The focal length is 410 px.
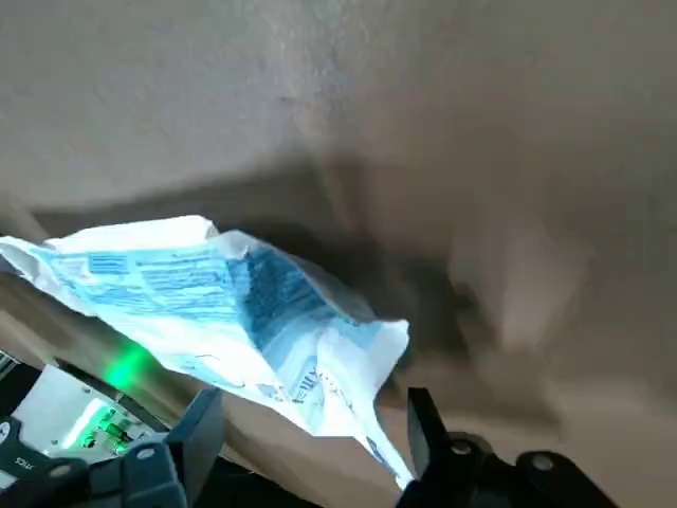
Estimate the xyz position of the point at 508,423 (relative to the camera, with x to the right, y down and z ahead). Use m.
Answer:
(0.065, 0.065, 0.157)

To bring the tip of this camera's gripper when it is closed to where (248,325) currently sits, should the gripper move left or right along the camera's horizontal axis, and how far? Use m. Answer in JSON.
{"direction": "left", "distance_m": 0.019}

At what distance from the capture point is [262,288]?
11.5cm

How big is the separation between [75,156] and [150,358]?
0.771ft

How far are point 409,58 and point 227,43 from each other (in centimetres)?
3.9

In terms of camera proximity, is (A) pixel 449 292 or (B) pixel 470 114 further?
(A) pixel 449 292

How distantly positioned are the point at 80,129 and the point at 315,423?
0.138 metres

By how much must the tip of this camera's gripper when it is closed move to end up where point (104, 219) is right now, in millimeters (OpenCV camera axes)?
(-92, -70, 18)

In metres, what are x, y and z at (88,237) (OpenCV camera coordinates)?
(-0.098, -0.007, 0.158)

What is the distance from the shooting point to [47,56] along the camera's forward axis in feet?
0.363

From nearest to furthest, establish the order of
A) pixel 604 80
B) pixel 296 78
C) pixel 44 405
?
pixel 604 80, pixel 296 78, pixel 44 405

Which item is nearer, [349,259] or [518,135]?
[518,135]

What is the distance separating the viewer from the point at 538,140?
72 mm

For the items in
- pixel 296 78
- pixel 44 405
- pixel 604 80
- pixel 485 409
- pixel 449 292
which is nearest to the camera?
pixel 604 80

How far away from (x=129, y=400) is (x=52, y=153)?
0.617 meters

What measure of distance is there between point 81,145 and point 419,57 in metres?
0.120

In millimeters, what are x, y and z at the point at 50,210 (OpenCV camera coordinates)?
(-136, -22, 191)

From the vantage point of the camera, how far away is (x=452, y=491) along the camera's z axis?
0.262ft

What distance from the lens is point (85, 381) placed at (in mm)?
635

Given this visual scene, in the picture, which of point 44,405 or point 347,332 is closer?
point 347,332

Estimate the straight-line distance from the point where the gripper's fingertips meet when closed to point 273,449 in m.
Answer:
0.297

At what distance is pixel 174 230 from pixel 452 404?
4.90 inches

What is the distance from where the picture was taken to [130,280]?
152 millimetres

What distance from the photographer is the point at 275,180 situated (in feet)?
0.358

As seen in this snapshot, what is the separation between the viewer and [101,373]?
0.534 metres

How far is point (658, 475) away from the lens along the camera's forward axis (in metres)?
0.139

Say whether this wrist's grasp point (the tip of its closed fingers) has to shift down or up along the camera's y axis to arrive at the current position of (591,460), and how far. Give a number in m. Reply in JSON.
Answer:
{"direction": "down", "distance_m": 0.022}
